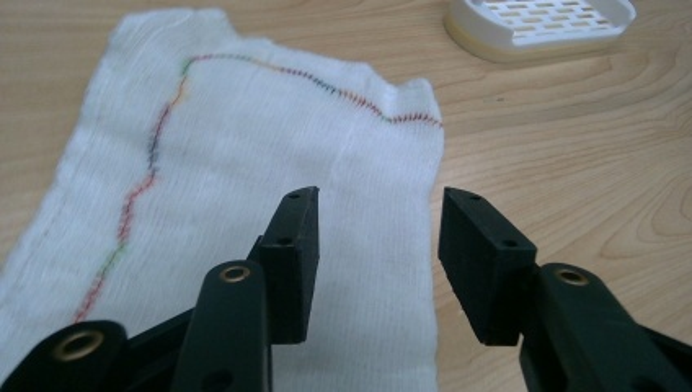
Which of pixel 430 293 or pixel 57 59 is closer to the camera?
pixel 430 293

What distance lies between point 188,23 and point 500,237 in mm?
198

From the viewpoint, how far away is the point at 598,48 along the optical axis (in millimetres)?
282

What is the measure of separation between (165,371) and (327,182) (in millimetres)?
108

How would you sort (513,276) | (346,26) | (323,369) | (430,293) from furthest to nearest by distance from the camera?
(346,26)
(430,293)
(323,369)
(513,276)

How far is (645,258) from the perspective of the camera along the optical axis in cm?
18.0

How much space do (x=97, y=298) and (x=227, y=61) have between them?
0.417ft

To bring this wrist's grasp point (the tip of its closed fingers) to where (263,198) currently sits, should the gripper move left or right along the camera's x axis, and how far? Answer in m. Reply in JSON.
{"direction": "left", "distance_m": 0.044}

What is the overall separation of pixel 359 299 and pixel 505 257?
0.247 feet

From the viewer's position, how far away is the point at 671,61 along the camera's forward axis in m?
0.309

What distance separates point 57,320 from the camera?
110 millimetres

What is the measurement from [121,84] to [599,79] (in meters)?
0.316

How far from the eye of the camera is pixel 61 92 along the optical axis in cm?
15.5

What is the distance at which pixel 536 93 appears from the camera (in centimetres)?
23.4

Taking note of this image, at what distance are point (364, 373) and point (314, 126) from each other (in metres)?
0.111

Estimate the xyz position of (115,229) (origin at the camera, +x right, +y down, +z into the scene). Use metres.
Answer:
(-0.082, 0.012, 0.126)

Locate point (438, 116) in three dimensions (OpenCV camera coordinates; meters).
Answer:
(0.052, -0.043, 0.195)

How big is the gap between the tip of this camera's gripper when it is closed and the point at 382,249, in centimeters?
3.9

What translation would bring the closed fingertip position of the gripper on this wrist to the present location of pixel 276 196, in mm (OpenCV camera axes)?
(-39, -6, 35)

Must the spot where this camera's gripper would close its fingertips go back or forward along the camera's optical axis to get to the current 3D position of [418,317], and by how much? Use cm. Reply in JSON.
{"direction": "forward", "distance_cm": 2.4}

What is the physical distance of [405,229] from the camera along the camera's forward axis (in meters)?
0.155

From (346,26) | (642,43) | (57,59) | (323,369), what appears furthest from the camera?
(642,43)

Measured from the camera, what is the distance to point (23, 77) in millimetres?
154

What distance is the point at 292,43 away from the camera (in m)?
0.206

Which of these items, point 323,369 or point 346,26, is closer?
point 323,369

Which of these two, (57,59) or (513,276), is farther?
(57,59)

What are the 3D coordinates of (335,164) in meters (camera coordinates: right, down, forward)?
(-0.004, -0.015, 0.165)
